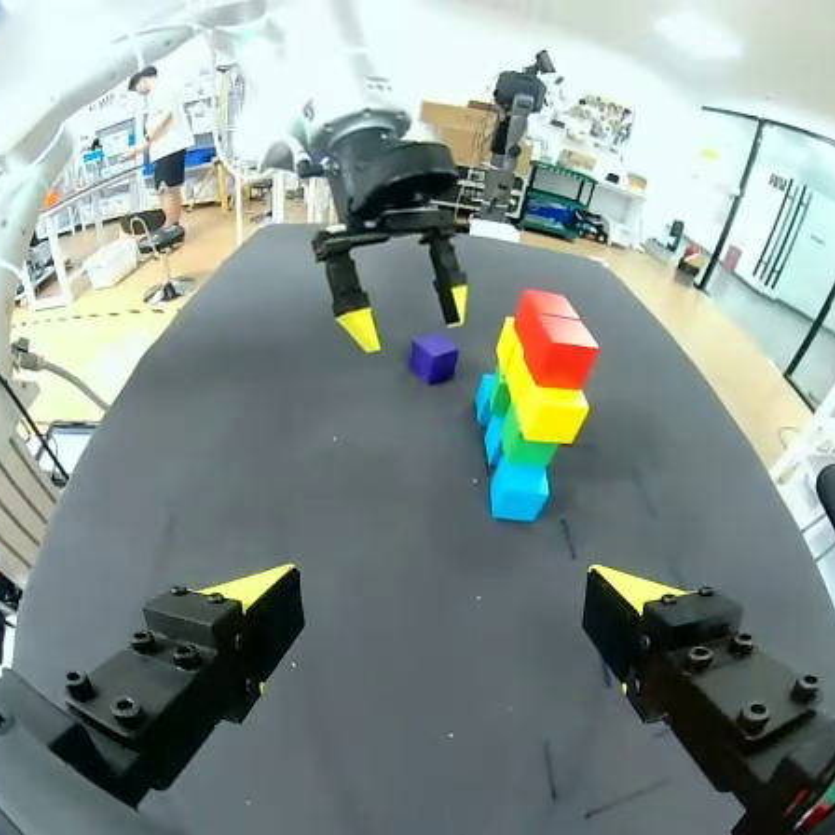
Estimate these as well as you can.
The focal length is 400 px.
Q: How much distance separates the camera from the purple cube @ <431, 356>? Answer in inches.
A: Close to 13 inches.
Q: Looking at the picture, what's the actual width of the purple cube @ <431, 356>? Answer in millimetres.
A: I'd say 43 millimetres.
